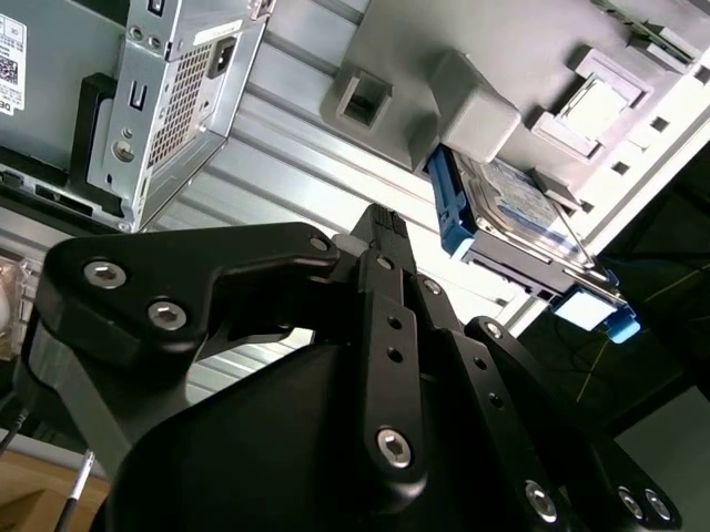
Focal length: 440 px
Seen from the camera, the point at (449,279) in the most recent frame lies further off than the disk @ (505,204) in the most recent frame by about 164 mm.
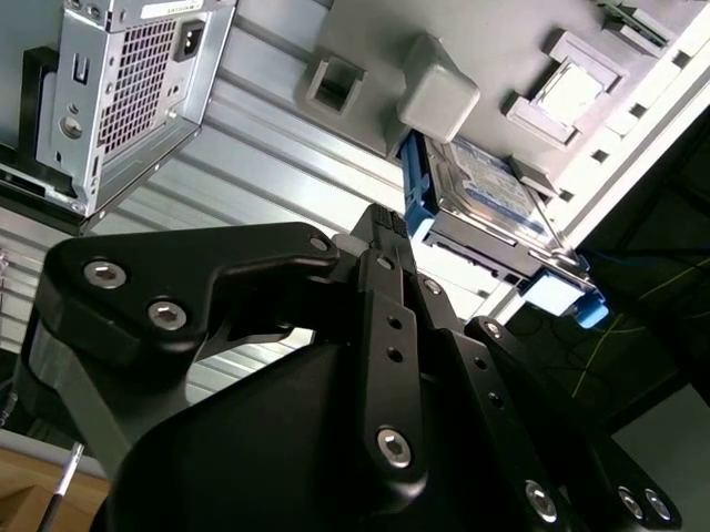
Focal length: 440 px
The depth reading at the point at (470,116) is 331 mm.
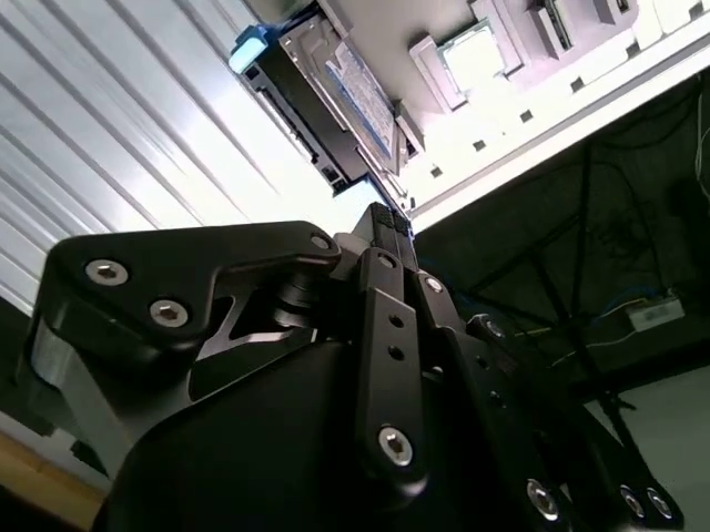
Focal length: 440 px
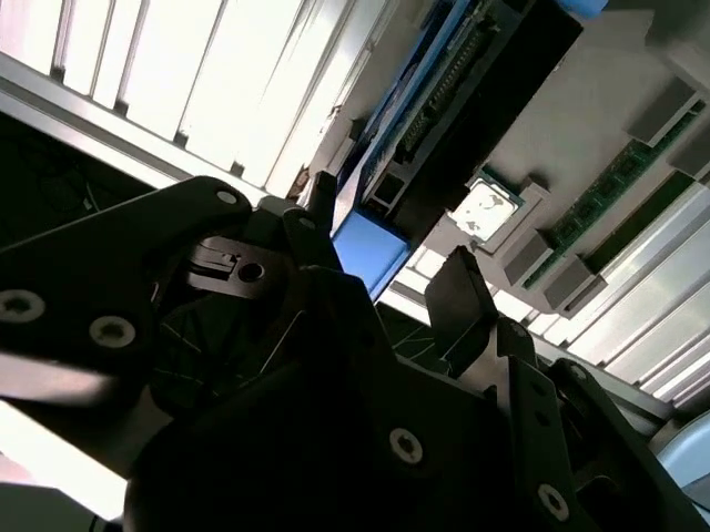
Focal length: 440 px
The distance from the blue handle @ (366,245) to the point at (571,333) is 272 mm.
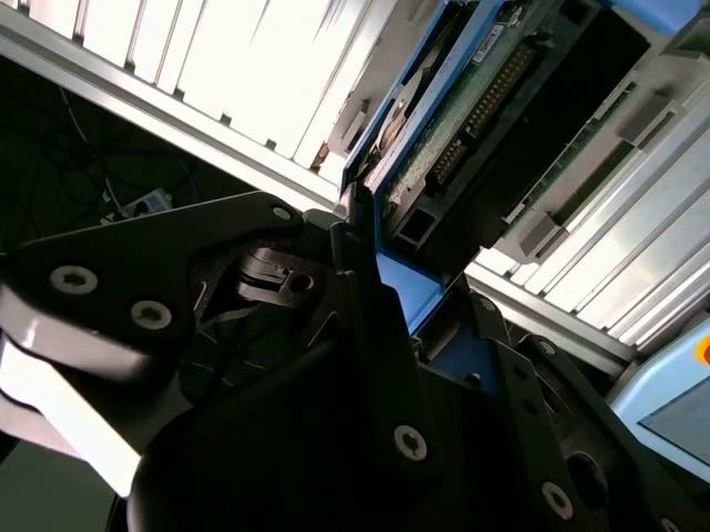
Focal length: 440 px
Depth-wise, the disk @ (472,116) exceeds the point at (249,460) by 61 mm.
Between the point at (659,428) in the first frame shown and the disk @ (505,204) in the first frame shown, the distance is 1839 mm.
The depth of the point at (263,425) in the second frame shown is 67 mm.
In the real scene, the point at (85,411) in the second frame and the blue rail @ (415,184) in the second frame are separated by 204 mm, point to point.
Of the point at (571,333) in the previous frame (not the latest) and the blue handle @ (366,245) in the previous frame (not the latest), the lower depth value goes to the blue handle @ (366,245) in the previous frame (not the latest).
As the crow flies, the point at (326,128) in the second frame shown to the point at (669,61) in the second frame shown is 252 mm.
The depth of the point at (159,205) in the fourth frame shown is 91 mm.
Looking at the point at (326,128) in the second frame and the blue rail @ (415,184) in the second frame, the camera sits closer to the blue rail @ (415,184) in the second frame.
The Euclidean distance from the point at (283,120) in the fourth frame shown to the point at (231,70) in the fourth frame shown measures 40 mm.
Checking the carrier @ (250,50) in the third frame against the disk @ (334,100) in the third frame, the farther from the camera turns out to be the disk.
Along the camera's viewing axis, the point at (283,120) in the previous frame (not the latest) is 267 mm out.
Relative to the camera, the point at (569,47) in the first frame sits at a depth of 302 mm.
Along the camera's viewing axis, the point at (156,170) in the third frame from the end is 379 mm out.
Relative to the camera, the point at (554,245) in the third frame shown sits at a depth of 1304 mm.
